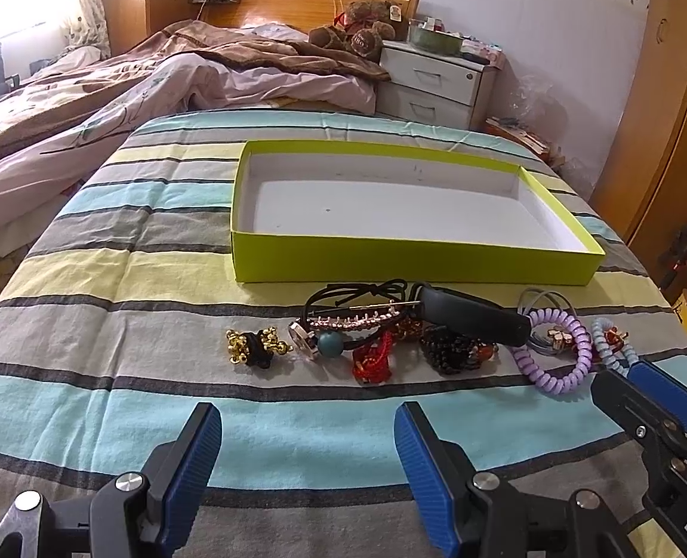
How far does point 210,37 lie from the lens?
1.543 m

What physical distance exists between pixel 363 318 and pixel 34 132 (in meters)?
0.832

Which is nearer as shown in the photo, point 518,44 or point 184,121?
point 184,121

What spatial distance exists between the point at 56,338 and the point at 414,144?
42.1 cm

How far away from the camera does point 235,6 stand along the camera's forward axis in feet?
5.774

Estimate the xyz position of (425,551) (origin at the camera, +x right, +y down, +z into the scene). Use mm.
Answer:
(34, 102, 109)

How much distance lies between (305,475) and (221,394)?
0.053 meters

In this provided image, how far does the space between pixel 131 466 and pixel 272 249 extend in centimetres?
12.8

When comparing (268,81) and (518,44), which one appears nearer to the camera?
(268,81)

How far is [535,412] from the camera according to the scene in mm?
164

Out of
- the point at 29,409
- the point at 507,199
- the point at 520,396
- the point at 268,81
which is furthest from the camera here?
the point at 268,81

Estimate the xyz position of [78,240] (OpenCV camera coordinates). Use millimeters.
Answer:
(-187, -32, 211)

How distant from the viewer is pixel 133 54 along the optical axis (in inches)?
62.23

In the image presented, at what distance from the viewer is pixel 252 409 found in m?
0.148

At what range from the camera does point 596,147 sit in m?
1.333

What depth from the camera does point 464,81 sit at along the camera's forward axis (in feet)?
3.723

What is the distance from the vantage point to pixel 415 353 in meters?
0.185
